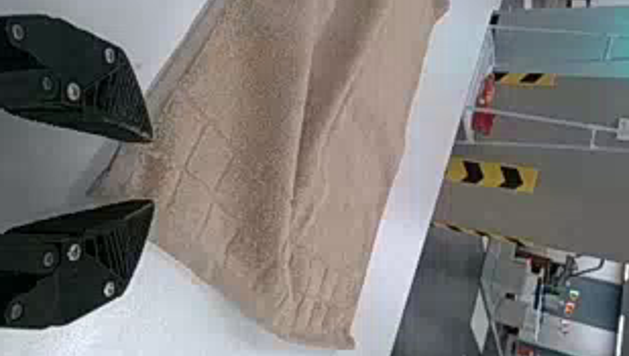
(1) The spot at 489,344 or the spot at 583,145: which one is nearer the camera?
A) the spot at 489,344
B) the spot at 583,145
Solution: B
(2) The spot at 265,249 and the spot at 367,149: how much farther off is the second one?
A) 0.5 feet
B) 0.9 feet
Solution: A
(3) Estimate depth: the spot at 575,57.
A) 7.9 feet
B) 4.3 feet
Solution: A
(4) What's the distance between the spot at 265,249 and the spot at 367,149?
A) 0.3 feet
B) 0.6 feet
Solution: B
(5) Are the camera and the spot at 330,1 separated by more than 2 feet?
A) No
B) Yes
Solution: A
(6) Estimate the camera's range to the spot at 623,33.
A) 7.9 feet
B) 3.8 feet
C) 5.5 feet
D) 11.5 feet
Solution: A
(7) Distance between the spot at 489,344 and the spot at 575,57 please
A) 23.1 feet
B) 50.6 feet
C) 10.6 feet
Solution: A
